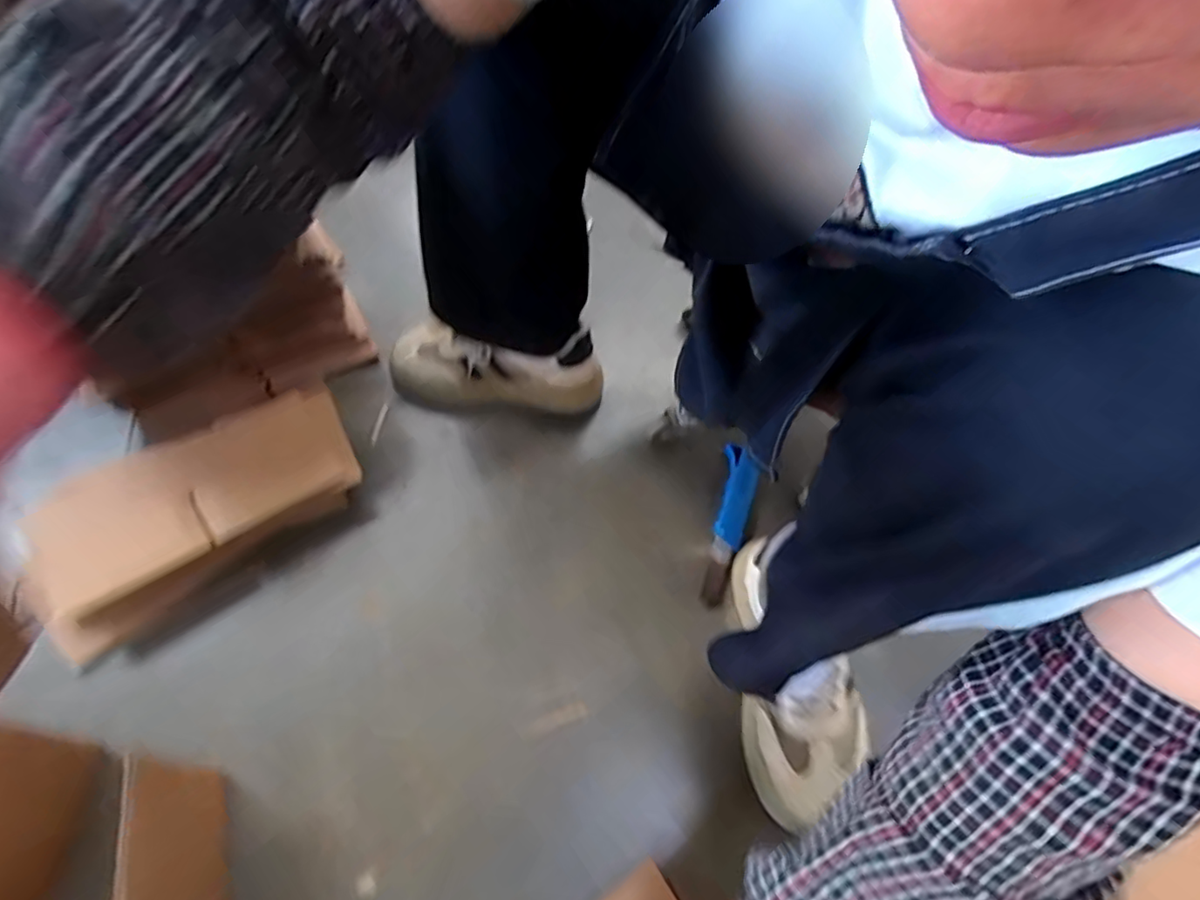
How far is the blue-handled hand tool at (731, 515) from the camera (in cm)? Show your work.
Edges: (740, 446), (714, 607)
Actual size parallel to the image plane ≈ 17.4 cm
Size in the image = √((740 - 714)² + (607 - 446)²) = 163 px
Focal length ≈ 600 px
Depth = focal length × actual size / size in the image = 600 × 17.4 / 163 = 64.0 cm
